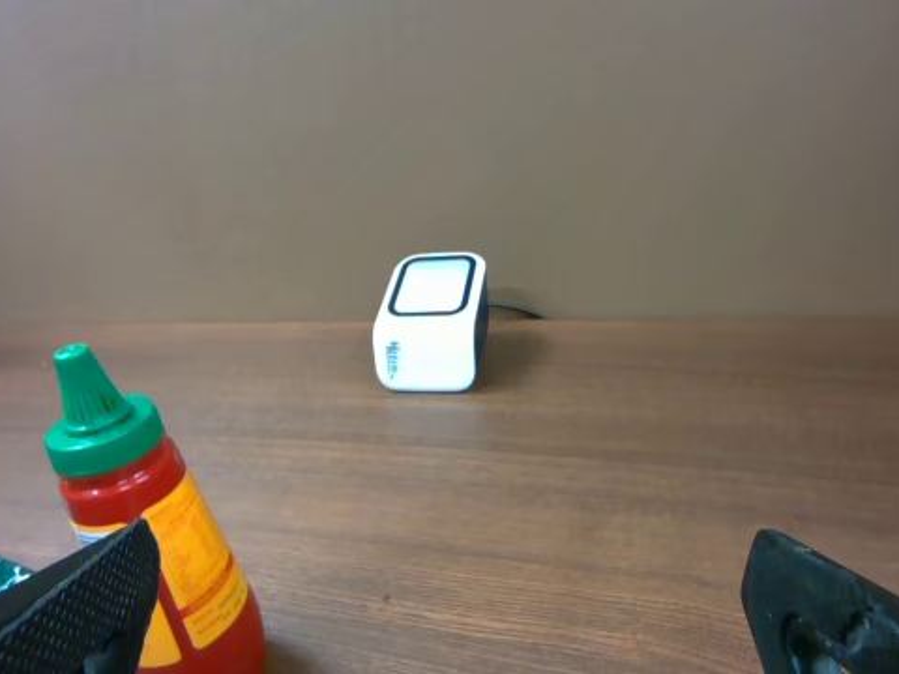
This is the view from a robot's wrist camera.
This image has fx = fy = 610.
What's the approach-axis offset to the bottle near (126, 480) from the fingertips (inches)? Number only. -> 4.1
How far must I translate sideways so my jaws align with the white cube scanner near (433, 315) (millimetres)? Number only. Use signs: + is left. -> 18
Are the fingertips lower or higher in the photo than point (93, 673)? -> higher
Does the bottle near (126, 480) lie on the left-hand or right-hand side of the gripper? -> left
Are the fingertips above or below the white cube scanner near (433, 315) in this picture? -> below
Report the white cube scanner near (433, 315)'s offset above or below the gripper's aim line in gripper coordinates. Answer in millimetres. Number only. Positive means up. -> -128
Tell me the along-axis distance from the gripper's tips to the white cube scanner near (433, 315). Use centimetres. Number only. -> 40.4
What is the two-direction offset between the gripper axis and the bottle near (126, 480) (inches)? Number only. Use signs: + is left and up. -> [4.7, -2.7]
